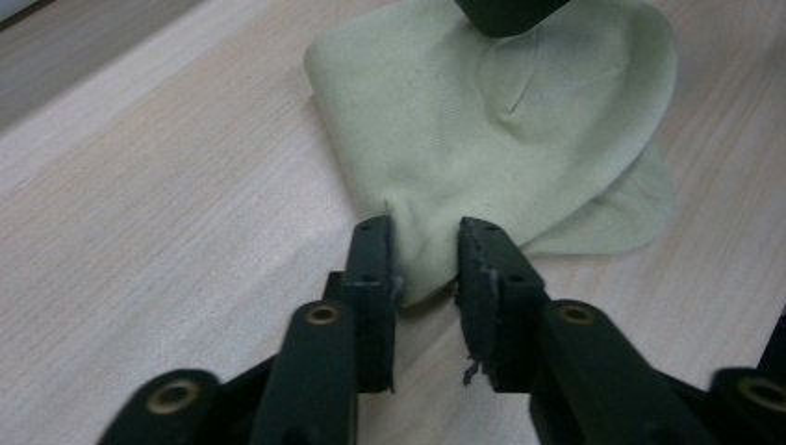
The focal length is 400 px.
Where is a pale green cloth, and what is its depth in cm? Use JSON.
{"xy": [490, 128], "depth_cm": 10.6}
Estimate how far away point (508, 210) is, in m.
0.101
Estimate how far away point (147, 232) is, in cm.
10.9
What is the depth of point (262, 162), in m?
0.119
